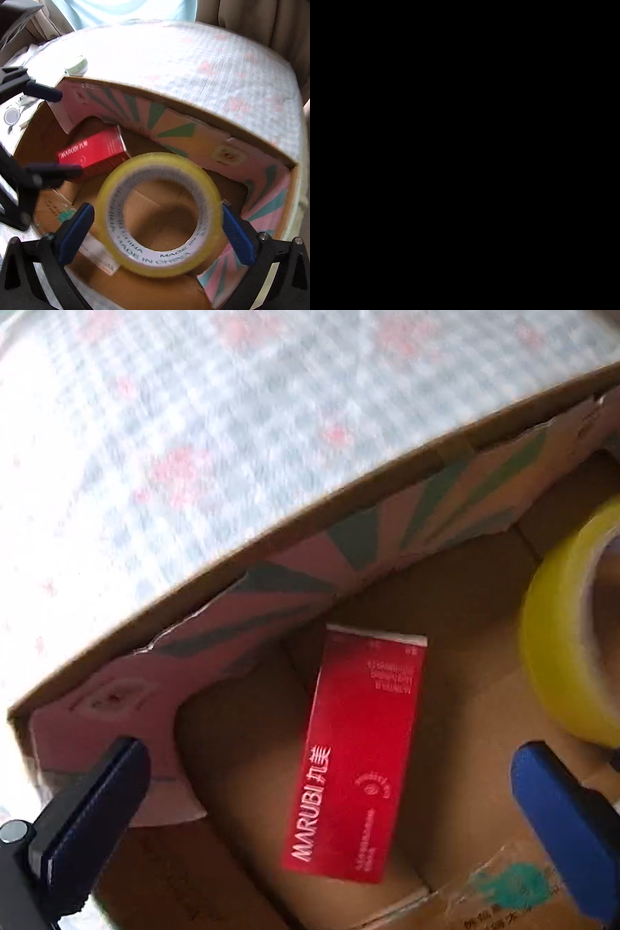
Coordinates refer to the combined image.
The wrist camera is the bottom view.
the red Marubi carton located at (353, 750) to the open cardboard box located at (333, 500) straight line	9.5 cm
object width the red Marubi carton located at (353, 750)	4.1 cm
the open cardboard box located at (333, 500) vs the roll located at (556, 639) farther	the roll
